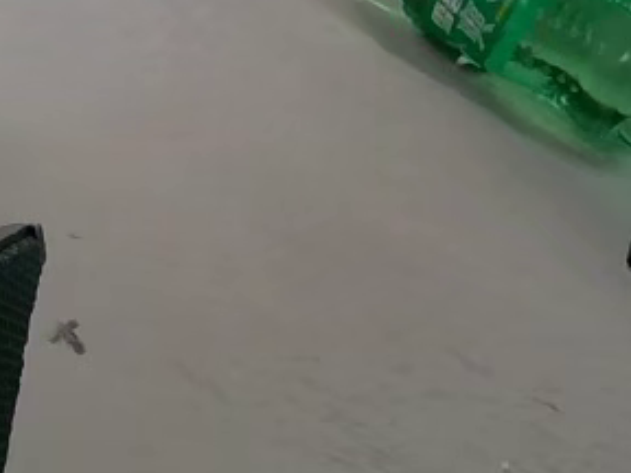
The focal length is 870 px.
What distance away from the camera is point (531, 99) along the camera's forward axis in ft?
1.140

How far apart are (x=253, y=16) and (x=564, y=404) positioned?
18.0cm

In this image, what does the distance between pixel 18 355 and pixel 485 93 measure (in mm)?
272

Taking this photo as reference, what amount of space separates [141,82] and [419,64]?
0.125 m

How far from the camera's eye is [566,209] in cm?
29.6

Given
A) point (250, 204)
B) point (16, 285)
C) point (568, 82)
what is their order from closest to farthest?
point (16, 285)
point (250, 204)
point (568, 82)

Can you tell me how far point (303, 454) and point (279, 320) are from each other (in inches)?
1.38

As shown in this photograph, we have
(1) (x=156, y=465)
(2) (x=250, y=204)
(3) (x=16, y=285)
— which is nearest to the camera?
(3) (x=16, y=285)

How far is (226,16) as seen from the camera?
1.023ft

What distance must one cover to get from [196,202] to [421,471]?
0.087m

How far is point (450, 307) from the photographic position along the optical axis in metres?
0.229

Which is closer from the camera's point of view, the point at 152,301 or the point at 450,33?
the point at 152,301

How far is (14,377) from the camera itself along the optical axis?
94 millimetres

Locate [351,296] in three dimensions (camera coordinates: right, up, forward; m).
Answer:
(0.008, -0.015, 0.219)

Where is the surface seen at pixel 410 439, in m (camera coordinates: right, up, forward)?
(0.020, -0.043, 0.192)

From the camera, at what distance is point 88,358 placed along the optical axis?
0.174 m

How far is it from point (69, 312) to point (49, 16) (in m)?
0.125

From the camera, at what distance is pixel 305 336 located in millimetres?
203

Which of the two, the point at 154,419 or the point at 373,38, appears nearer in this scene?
the point at 154,419

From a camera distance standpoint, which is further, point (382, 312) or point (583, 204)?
point (583, 204)

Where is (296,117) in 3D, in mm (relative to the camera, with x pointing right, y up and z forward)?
(-6, 39, 277)

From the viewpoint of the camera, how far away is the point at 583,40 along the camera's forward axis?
0.308 metres

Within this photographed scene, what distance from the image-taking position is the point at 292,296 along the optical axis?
21.1cm
